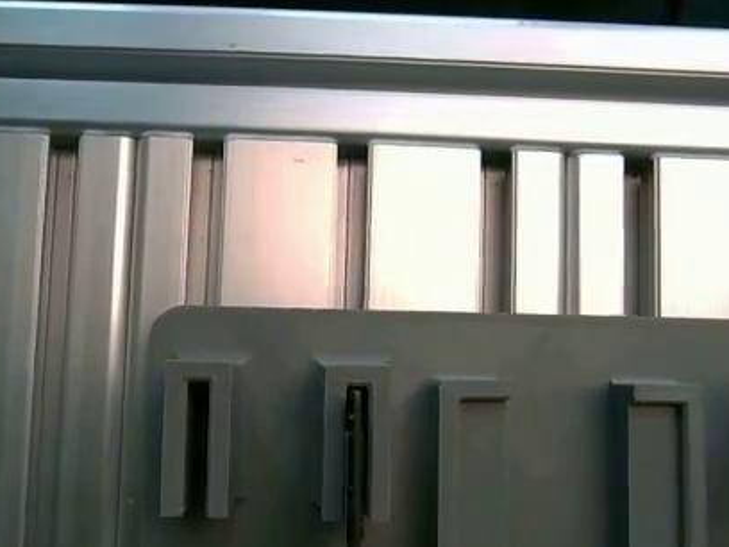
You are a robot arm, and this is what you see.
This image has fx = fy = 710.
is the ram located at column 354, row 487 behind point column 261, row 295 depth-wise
No.

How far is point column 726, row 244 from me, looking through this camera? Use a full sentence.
The depth at point column 726, row 244 is 205 mm.

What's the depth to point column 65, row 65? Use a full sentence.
The depth at point column 65, row 65 is 192 mm.

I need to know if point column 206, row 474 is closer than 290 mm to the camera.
Yes.

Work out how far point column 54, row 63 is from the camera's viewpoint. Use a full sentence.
The distance between the camera and point column 54, row 63 comes out to 192 mm.

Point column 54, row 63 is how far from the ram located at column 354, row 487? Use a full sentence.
The ram located at column 354, row 487 and point column 54, row 63 sit about 140 mm from each other.

